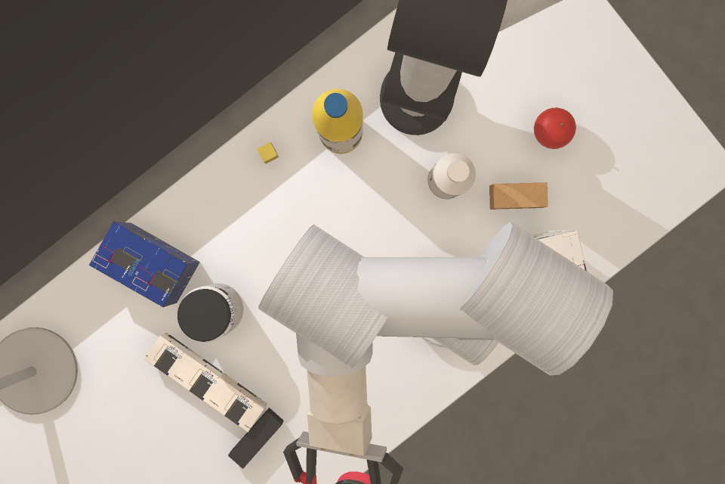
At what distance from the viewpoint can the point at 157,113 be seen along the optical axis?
165.6cm

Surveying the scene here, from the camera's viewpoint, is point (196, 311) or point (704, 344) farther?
point (704, 344)

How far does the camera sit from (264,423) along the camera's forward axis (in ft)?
3.450

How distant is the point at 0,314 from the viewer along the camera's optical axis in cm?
199.2

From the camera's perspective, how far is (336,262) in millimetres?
652

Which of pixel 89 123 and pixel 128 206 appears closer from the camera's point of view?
pixel 89 123

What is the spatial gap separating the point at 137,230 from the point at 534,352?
667 mm

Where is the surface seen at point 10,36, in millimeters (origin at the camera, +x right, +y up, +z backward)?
(-517, 301, -998)

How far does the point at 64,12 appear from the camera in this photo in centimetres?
103.8

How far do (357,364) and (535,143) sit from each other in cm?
55.7

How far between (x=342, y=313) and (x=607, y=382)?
1576mm

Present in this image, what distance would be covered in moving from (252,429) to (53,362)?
32.9 centimetres

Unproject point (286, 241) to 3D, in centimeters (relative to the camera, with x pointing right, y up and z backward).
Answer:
(-12.0, 0.1, -107.9)

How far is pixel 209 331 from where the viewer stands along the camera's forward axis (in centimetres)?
97.5

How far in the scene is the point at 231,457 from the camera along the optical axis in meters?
1.052

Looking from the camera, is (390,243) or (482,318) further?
(390,243)

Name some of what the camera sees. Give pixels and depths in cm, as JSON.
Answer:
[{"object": "box", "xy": [144, 263], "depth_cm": 100.2}, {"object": "jar", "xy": [210, 312], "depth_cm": 97.5}]

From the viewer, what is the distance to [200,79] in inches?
65.37
